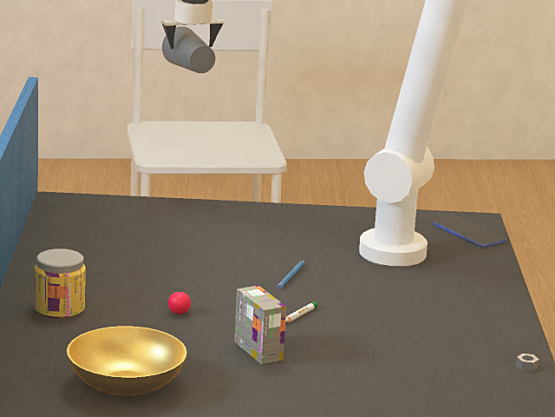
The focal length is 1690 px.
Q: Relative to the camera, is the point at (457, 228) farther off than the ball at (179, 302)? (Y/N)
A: Y
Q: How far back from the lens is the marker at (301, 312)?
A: Approximately 3.00 metres.
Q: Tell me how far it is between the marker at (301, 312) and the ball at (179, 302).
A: About 0.22 metres, straight-line.
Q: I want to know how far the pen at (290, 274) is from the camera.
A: 3.16 metres, roughly.
